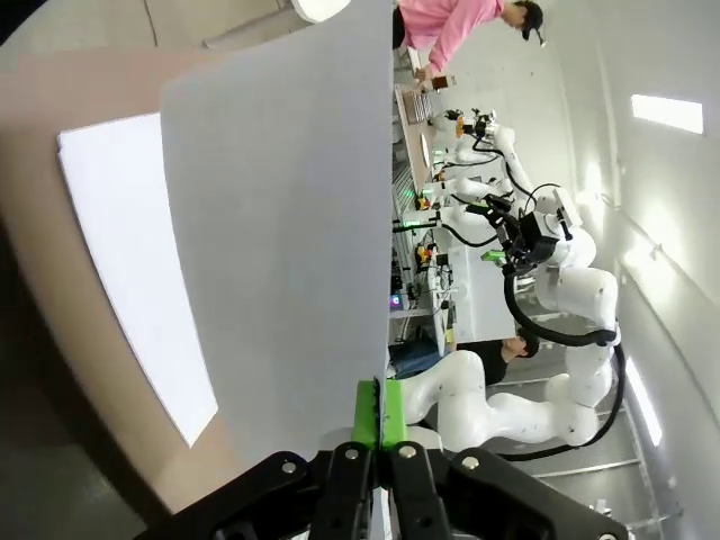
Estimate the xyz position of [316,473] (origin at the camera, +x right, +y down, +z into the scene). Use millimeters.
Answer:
(-11, 51, 94)

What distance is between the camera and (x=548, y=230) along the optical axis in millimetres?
655

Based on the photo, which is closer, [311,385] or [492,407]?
[311,385]

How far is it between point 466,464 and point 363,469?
0.03 m

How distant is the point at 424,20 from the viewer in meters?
2.06

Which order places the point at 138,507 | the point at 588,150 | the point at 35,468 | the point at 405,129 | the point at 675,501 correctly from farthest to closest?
the point at 588,150
the point at 675,501
the point at 405,129
the point at 138,507
the point at 35,468

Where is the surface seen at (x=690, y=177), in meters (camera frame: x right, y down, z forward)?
(2.340, -0.678, 2.127)

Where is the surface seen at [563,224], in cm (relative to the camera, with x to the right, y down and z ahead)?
(35.5, -8.5, 64.3)

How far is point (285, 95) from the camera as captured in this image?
127mm

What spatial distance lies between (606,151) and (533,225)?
388.7 cm

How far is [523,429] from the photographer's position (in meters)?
0.93

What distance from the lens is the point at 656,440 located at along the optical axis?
2.77 metres

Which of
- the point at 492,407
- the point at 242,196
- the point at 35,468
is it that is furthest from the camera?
the point at 492,407

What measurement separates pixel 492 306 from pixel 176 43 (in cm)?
224.0

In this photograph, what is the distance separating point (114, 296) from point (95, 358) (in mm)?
55

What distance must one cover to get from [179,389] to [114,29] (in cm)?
159.3

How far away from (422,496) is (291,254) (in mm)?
91

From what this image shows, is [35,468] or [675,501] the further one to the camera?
[675,501]

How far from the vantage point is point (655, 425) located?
2.83 metres

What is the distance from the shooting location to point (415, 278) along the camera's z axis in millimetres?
2772

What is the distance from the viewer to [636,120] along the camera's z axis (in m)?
2.76

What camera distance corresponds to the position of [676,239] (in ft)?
8.07
